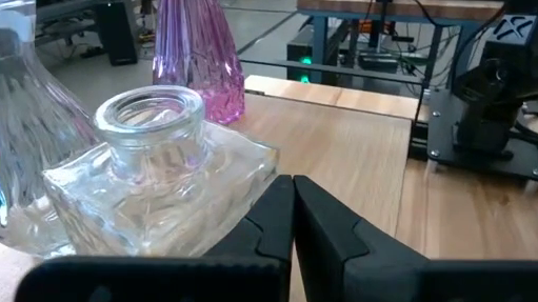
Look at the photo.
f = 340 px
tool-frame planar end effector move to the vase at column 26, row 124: left: 0.102 m, up: 0.013 m
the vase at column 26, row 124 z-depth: 0.130 m
